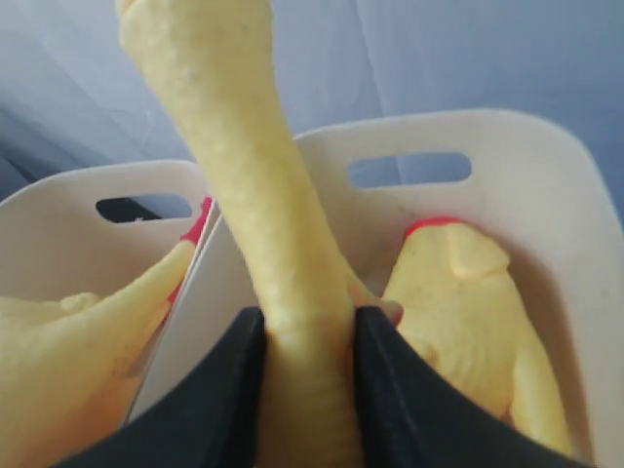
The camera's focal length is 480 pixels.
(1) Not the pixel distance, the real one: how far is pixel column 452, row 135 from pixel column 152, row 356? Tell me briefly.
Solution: 192 mm or so.
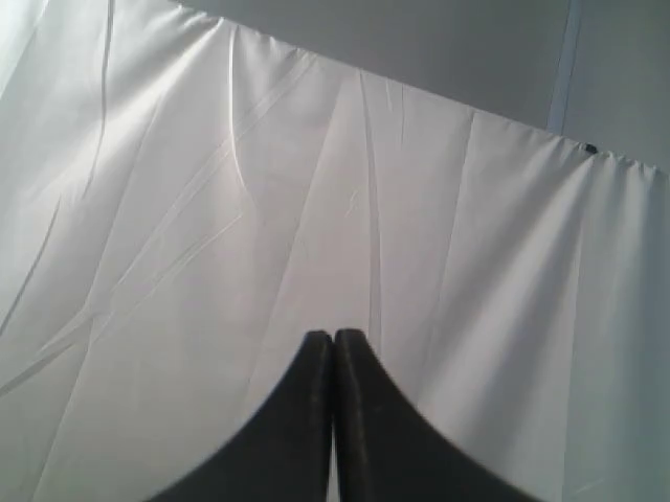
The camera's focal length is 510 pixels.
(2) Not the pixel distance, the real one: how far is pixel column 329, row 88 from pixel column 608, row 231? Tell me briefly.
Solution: 570 mm or so.
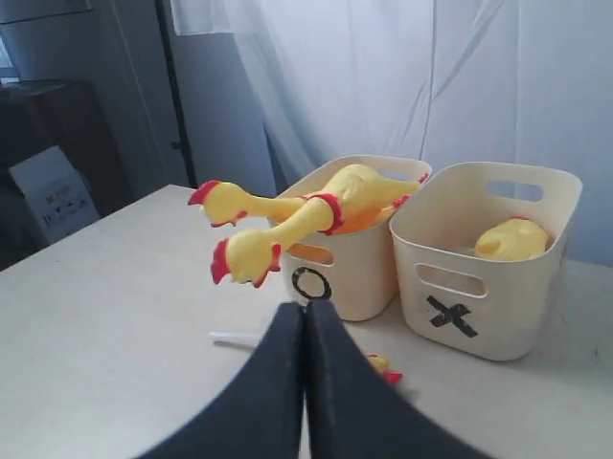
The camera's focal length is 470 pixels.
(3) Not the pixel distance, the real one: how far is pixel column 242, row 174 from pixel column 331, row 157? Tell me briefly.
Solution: 546 mm or so.
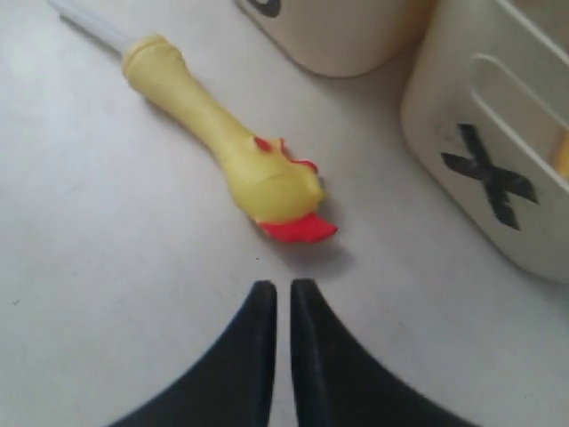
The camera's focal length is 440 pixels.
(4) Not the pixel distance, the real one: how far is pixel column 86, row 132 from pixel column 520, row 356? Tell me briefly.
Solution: 296 mm or so.
